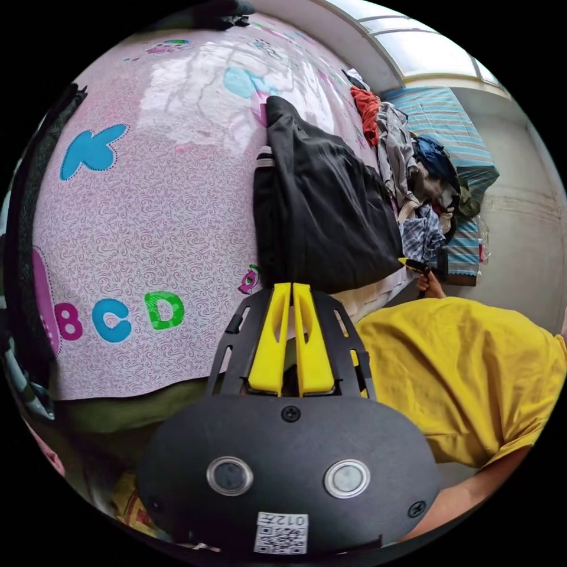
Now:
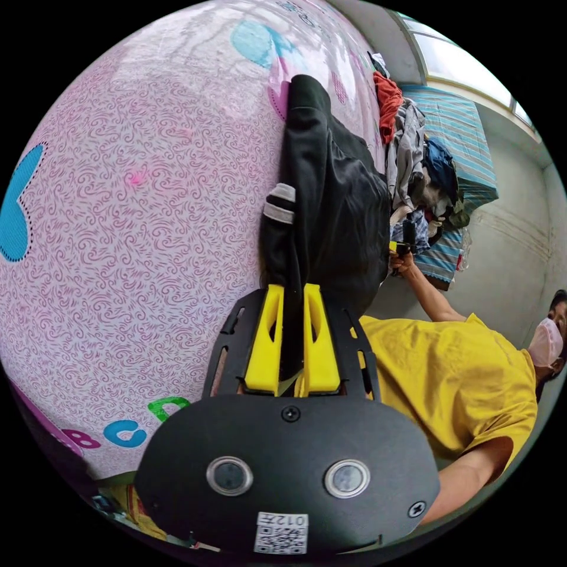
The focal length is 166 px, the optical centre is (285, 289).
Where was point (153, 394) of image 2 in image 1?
[154, 284]
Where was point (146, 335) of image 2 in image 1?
[167, 228]
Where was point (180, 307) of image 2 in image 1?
[195, 215]
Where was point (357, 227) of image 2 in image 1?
[330, 180]
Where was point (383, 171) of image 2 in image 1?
[376, 169]
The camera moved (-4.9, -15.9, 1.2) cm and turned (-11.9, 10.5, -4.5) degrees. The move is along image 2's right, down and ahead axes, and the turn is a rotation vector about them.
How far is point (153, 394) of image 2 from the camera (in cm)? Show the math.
Same point in image 1: (154, 284)
Lens distortion: too large to triangulate
Depth by eye ≈ 11.8 cm
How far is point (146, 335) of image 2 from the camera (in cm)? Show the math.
Same point in image 1: (167, 228)
Lens distortion: too large to triangulate
Depth by eye ≈ 10.9 cm
